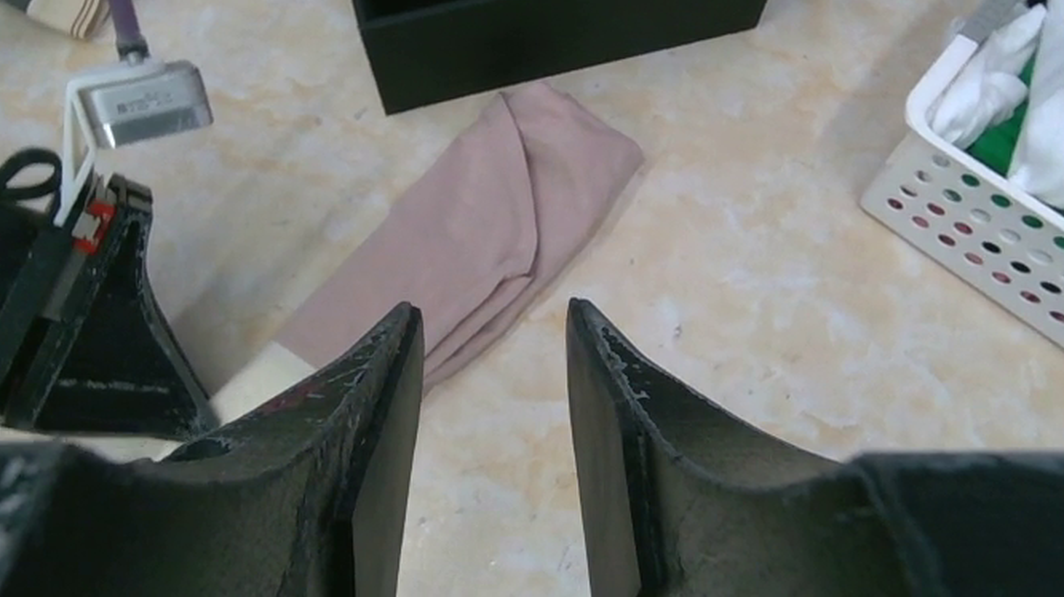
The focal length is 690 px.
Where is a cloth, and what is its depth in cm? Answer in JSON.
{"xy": [491, 224], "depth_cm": 38.2}
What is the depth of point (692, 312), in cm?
35.8
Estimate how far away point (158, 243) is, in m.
0.382
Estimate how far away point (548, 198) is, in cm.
38.8
